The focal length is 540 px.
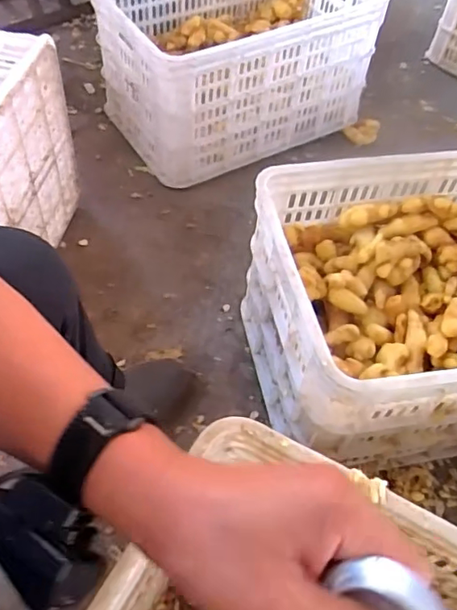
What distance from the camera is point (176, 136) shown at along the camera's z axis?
1.028 metres

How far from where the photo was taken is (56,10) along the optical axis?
147.6 cm

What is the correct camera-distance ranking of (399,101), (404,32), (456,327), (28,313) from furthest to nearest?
(404,32), (399,101), (456,327), (28,313)

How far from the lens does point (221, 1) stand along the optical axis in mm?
1231

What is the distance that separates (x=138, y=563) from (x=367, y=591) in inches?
10.64

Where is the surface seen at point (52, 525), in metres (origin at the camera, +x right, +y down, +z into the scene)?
(-0.078, 0.099, 0.240)

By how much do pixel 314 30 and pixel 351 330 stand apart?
61.7cm

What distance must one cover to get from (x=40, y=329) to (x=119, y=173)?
35.56 inches

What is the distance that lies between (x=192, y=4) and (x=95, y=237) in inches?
23.71

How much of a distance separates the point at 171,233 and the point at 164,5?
0.531 meters

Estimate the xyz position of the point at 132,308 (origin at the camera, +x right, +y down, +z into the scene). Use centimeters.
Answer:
(-16.9, 0.6, 94.6)

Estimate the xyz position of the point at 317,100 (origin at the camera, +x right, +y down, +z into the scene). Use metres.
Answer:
(0.195, -0.447, 1.176)

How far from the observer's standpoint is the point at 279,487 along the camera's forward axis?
0.235 meters

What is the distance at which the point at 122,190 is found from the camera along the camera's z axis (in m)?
1.101

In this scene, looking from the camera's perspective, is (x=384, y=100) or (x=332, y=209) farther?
(x=384, y=100)

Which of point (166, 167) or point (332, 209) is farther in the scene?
point (166, 167)

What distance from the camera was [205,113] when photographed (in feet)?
3.346

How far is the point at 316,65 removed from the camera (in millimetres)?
1095

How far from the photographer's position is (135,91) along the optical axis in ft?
3.541

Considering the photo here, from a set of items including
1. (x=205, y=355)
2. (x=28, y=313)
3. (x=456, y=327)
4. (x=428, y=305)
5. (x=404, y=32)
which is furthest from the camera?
(x=404, y=32)

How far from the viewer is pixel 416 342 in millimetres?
720
